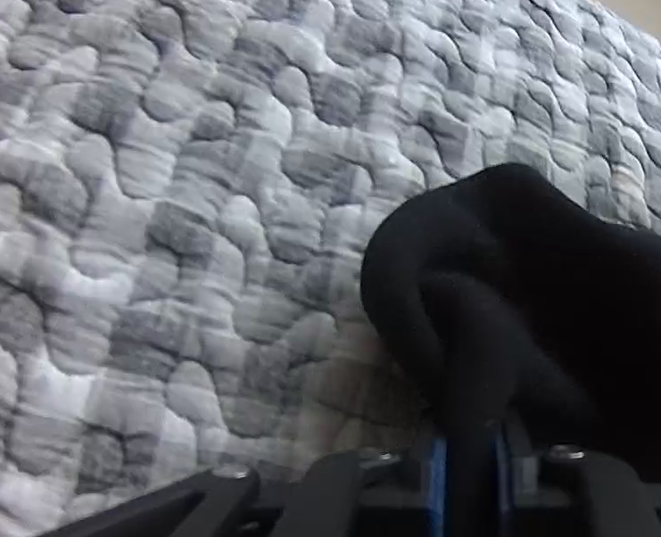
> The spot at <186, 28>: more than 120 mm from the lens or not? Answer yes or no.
yes
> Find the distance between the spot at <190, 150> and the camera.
The camera is 185 mm from the spot at <190, 150>.
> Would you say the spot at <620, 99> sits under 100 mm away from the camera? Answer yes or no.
no
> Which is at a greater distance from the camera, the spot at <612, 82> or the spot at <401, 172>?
The spot at <612, 82> sits farther back.
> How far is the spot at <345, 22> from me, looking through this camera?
About 224 mm from the camera.
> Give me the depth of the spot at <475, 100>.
It's about 233 mm away.
